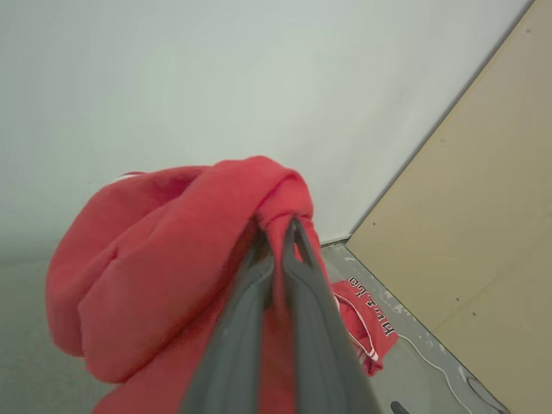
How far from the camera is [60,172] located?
42.2 centimetres

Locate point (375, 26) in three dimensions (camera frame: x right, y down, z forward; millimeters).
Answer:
(222, -400, 619)

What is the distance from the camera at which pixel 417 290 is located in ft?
3.32

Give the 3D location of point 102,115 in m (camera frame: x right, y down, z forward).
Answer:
(-0.264, -0.140, 0.421)

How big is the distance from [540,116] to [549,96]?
0.06 m

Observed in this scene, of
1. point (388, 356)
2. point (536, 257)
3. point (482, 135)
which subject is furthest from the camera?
point (482, 135)

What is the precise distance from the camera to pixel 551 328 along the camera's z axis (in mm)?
732

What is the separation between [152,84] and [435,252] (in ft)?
3.30

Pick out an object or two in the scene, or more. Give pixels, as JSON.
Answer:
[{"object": "garment", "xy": [148, 271]}]

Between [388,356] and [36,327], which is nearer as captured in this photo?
[36,327]

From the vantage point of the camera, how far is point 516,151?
0.81m

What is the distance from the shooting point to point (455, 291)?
93.2cm

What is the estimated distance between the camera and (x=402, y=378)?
1.705 feet

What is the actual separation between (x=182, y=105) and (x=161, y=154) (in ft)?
0.32

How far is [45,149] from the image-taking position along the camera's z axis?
0.39 metres

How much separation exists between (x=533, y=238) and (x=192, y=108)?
3.204ft

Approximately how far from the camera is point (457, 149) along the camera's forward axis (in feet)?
3.10

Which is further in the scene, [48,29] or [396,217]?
[396,217]
